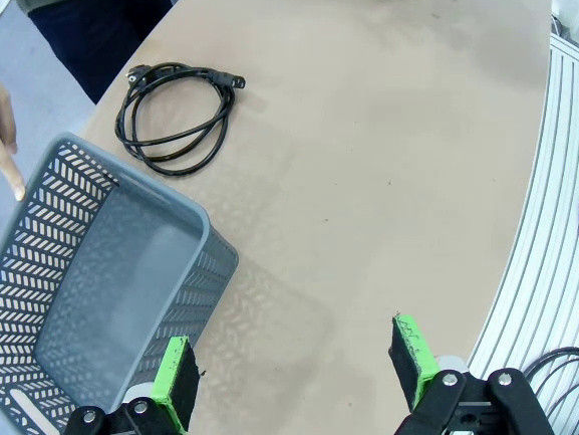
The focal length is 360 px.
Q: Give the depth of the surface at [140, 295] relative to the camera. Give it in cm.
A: 39.7 cm
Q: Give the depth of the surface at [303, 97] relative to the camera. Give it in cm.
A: 44.0 cm
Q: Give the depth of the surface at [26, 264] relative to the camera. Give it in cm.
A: 34.7 cm
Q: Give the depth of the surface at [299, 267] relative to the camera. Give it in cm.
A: 38.6 cm
